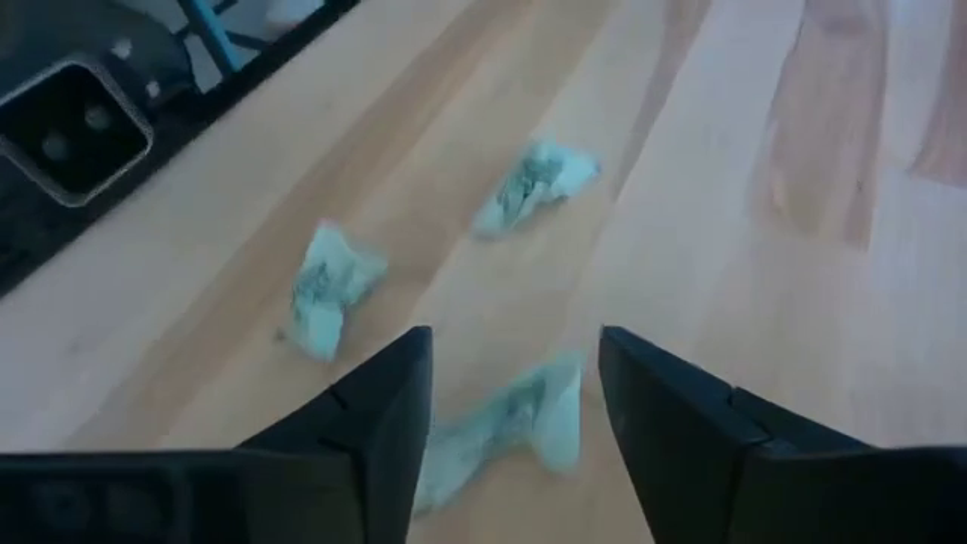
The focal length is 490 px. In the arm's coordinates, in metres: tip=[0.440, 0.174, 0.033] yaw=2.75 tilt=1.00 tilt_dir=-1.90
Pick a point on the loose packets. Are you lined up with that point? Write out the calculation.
Loose packets: pixel (512, 414)
Where the gripper would land if lowered vertically: (531, 404)
Error right in the picture ~ -0.005 m
Error up in the picture ~ -0.003 m
Picture right, in the arm's axes = (cos(yaw), sin(yaw)) = (cos(2.75), sin(2.75)) = (-0.924, 0.382)
Picture up, in the arm's axes = (-sin(yaw), cos(yaw)) = (-0.382, -0.924)
Move = error right * picture right + error up * picture up = -0.005 * (-0.924, 0.382) + (-0.003) * (-0.382, -0.924) = (0.006, 0.001) m
Goal = tip + move = (0.440, 0.174) + (0.006, 0.001) = (0.446, 0.175) m
Length of the move = sqrt(0.006**2 + 0.001**2) = 0.006 m
Lined up (within 0.02 m)? 0.006 < 0.02, so yes
